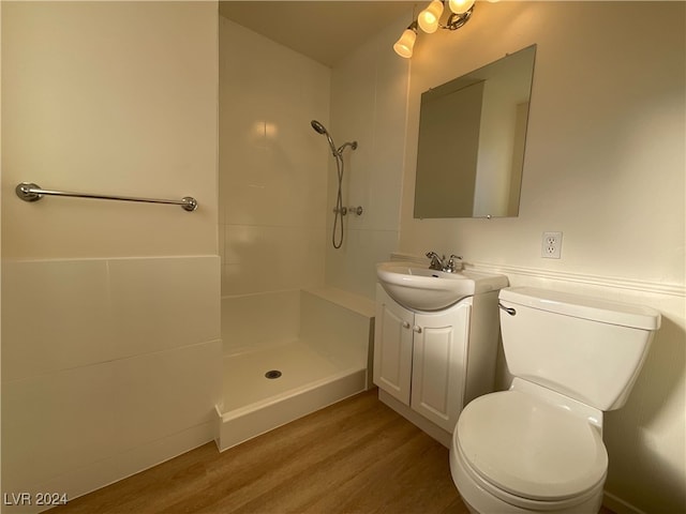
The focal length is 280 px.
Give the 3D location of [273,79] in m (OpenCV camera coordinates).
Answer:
(-0.51, -1.31, 2.04)

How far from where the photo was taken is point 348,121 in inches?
85.0

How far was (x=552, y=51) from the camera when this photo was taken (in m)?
1.16

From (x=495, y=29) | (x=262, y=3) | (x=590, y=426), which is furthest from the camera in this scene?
(x=262, y=3)

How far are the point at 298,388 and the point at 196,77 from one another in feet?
5.09

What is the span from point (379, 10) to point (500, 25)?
0.75 metres

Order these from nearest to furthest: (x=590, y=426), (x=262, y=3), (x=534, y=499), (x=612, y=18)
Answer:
(x=534, y=499) → (x=590, y=426) → (x=612, y=18) → (x=262, y=3)

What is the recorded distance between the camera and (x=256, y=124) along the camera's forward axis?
2.01 metres

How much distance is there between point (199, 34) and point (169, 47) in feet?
0.45

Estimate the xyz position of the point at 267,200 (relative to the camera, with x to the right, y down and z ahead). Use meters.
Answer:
(-0.58, -0.43, 2.12)

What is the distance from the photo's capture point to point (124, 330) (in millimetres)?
1055

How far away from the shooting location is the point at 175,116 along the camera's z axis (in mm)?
1110

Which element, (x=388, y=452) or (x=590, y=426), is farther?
(x=388, y=452)

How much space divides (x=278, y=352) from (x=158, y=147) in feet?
5.24

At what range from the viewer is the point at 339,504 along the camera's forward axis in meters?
1.03

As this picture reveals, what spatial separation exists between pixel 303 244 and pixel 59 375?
1.61 metres

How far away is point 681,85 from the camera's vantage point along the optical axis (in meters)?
0.88

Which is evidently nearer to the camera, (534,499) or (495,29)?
(534,499)

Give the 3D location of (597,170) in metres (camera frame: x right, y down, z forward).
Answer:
(0.96, -0.32, 1.04)

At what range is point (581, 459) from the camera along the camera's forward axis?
716mm

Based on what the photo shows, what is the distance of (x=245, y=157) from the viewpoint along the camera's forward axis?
1.99m

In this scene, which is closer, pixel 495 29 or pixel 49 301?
pixel 49 301

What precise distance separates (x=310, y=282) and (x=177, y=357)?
1323 millimetres
